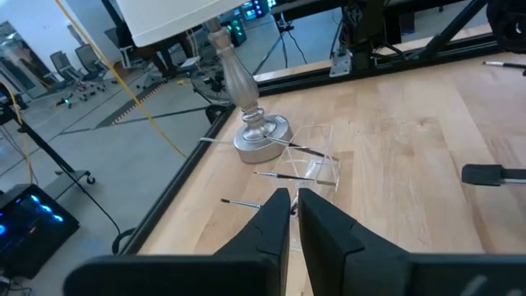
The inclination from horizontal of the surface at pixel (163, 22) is 70°.
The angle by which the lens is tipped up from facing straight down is 56°.
